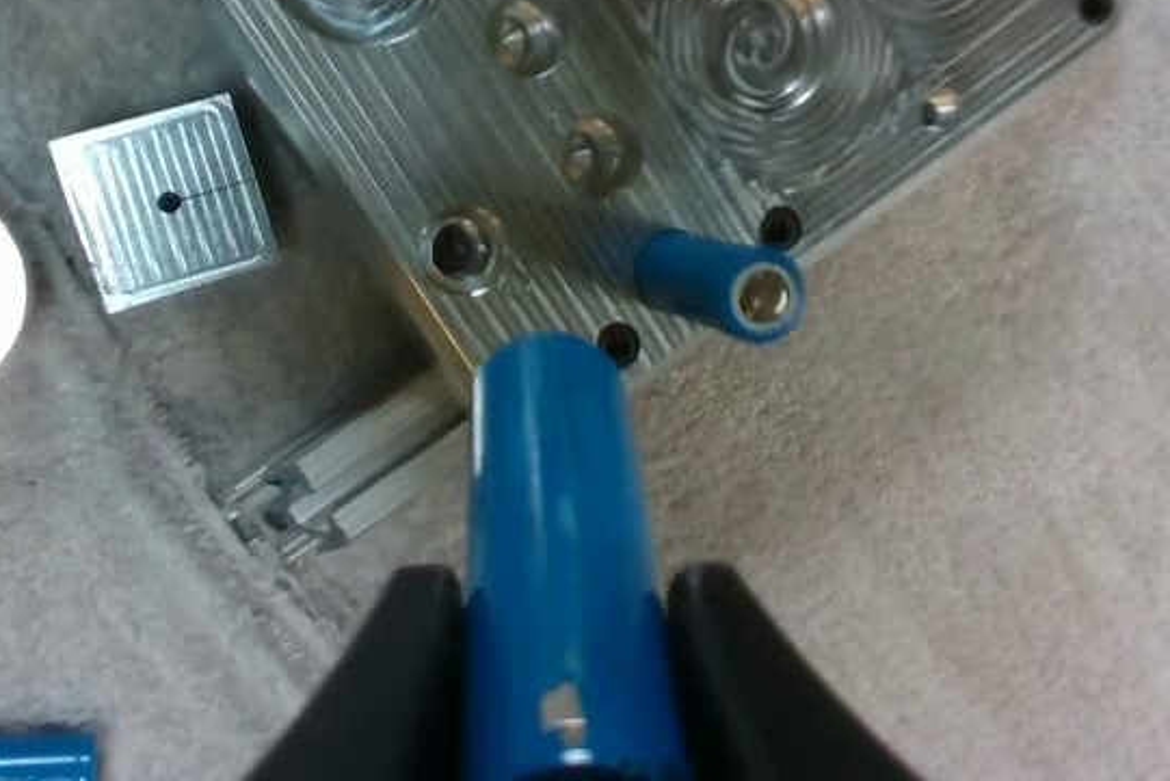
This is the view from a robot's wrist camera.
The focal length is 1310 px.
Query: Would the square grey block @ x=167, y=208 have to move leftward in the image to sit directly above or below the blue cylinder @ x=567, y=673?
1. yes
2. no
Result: 2. no
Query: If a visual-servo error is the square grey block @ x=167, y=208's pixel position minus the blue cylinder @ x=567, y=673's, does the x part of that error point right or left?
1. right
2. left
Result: 2. left
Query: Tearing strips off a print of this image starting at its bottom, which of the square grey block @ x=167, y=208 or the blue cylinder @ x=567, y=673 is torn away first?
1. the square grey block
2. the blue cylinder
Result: 2. the blue cylinder
